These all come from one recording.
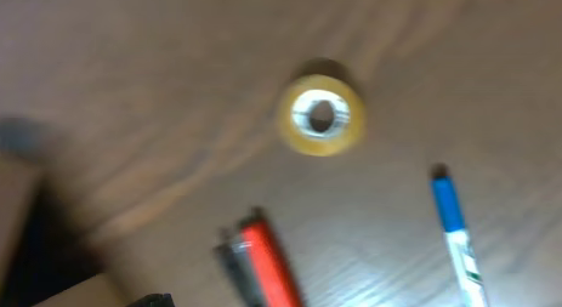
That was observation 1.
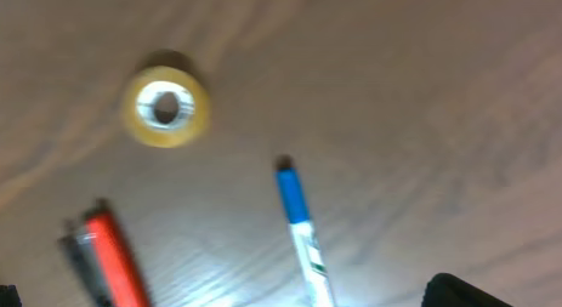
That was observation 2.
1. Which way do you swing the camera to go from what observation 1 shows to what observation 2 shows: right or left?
Right
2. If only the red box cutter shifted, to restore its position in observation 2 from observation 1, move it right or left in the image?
Left
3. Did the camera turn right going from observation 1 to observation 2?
Yes
